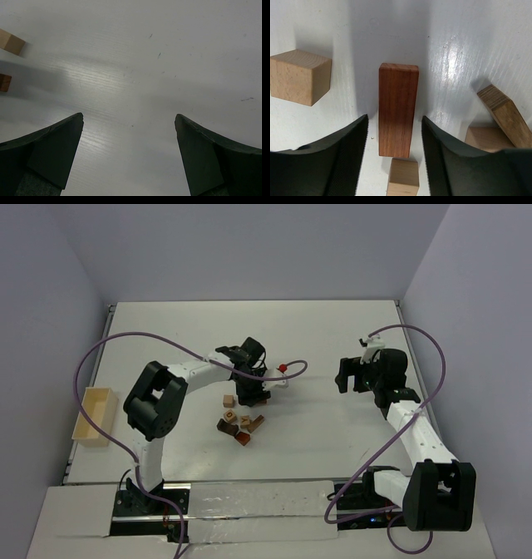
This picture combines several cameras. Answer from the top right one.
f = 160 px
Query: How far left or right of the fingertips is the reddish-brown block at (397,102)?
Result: Right by 4 millimetres
